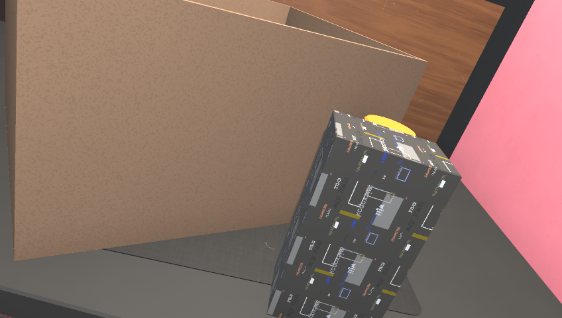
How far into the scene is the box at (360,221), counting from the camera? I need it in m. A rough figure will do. 0.28
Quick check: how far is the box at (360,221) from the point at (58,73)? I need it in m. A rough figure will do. 0.23
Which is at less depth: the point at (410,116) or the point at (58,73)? point at (58,73)
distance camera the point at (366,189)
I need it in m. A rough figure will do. 0.27
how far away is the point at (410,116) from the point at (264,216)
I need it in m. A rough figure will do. 0.67
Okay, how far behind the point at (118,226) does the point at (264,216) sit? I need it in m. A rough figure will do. 0.10
